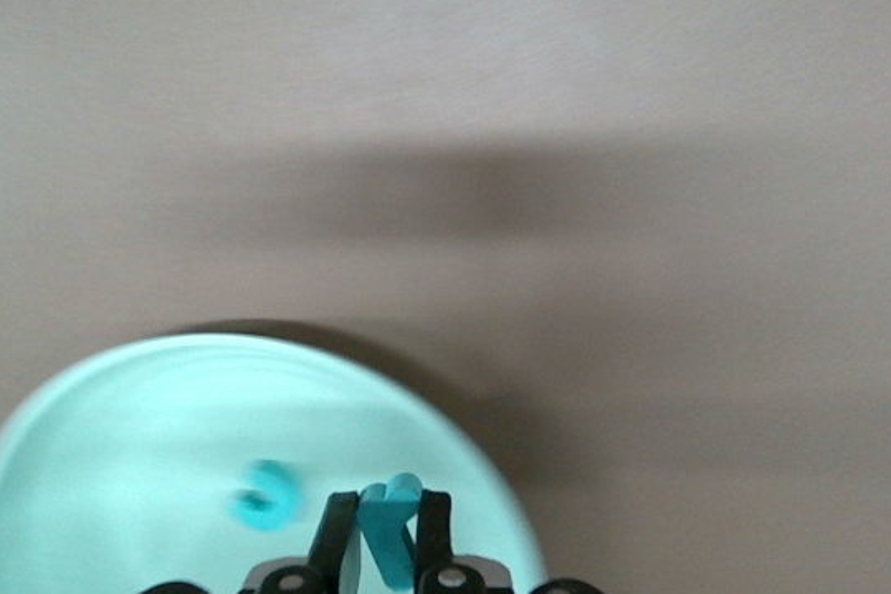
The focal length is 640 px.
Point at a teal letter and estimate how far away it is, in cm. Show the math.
Pixel: (390, 523)
Edge pixels: (382, 580), (392, 478)
Span in pixels = √((392 − 382)² + (580 − 478)²) = 102 px
True span ≈ 2.3 cm
Depth = focal length × true span ÷ span in pixels = 640 × 2.3 ÷ 102 = 14.4 cm
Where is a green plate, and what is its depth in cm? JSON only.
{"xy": [108, 445], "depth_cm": 22.5}
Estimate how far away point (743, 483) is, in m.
0.22
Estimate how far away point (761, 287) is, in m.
0.20
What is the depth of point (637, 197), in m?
0.20
